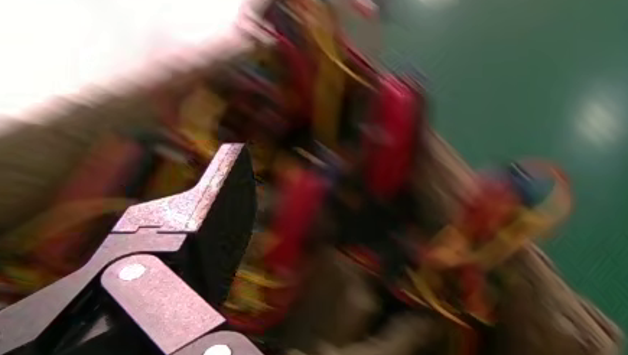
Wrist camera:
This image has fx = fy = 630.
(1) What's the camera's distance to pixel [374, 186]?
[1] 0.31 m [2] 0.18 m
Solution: [1] 0.31 m
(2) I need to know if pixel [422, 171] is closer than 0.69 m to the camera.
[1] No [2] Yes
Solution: [2] Yes
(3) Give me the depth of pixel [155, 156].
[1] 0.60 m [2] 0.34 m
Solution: [2] 0.34 m
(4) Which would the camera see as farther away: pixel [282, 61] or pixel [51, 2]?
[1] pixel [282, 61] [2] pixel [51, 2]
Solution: [2] pixel [51, 2]
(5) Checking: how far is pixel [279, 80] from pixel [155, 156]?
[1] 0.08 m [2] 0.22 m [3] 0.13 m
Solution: [1] 0.08 m
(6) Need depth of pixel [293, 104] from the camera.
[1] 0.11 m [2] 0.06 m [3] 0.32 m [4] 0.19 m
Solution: [3] 0.32 m
